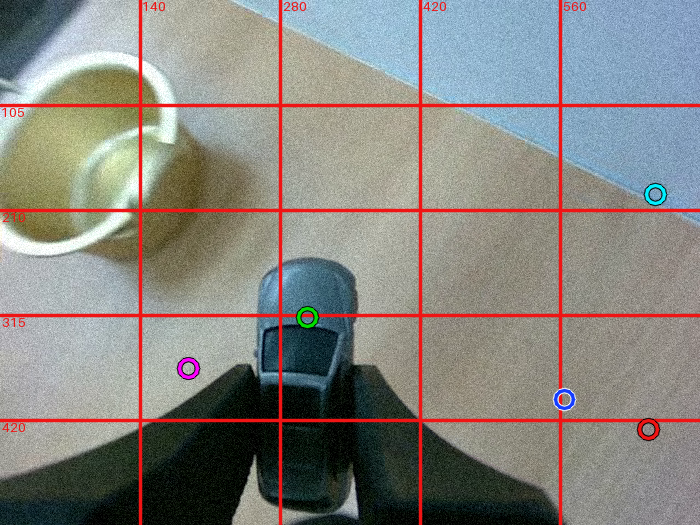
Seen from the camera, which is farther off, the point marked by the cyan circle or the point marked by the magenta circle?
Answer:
point marked by the magenta circle
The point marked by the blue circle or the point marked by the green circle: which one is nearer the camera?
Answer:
point marked by the green circle
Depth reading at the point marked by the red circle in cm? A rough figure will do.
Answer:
24
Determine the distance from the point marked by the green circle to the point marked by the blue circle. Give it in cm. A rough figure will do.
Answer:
21
